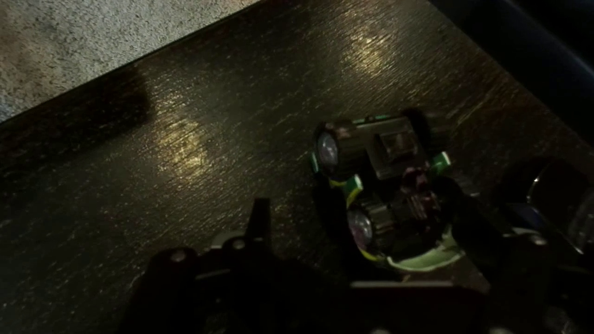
### Of the surface at x=107, y=239 and the surface at x=195, y=47, which is a longer way from the camera?
(A) the surface at x=195, y=47 (B) the surface at x=107, y=239
(A)

### depth from camera for the toy car at x=394, y=148
(A) 15 cm (B) 24 cm (C) 10 cm (D) 6 cm
(A)

### depth from camera for the surface at x=194, y=134
(A) 12 cm (B) 19 cm
(B)

### Does the camera see the surface at x=212, y=227 from a shorter distance than the surface at x=468, y=71?
(A) Yes (B) No
(A)

